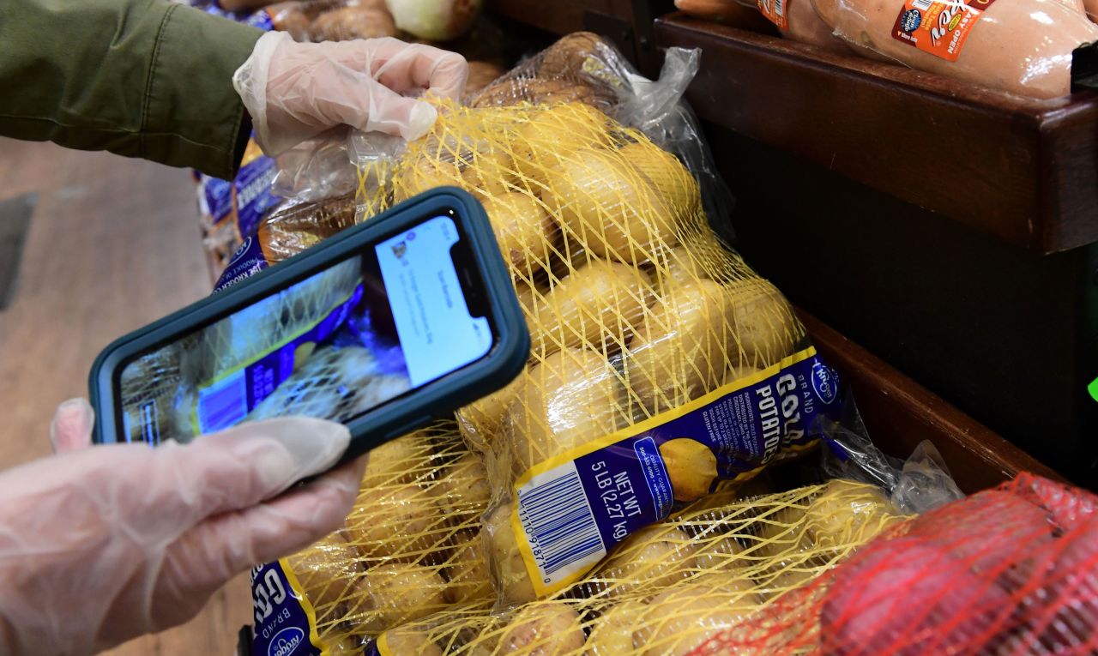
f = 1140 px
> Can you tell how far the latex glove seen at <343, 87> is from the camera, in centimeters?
It's about 65.8 centimeters away.
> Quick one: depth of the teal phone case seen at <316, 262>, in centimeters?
Roughly 45.4 centimeters.
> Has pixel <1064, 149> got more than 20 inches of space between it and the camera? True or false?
false
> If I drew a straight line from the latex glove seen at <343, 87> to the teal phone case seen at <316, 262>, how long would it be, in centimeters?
Close to 23.5 centimeters.
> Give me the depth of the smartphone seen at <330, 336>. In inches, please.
That's 17.6 inches.
